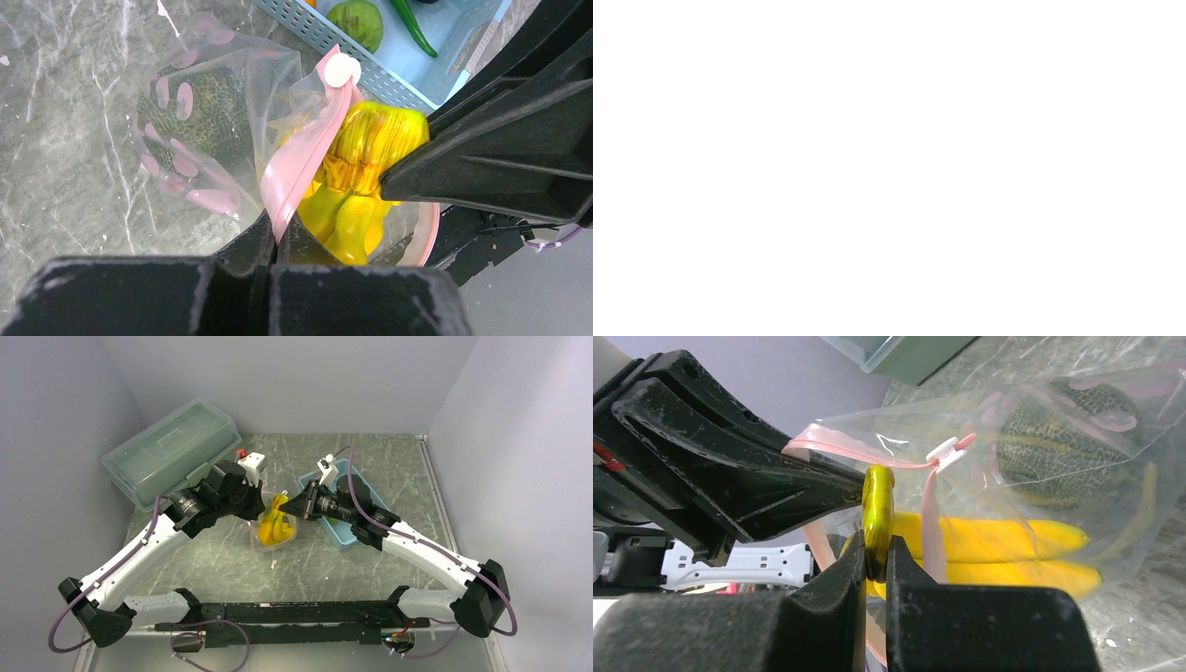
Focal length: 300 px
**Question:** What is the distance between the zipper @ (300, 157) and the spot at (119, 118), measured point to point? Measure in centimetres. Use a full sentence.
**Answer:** The spot at (119, 118) lies at a distance from the zipper @ (300, 157) of about 31.8 cm.

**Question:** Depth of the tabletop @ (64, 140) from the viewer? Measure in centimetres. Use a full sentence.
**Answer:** The estimated depth of the tabletop @ (64, 140) from the camera is 34.2 cm.

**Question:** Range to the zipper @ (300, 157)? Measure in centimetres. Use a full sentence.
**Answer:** The depth of the zipper @ (300, 157) is 12.3 cm.

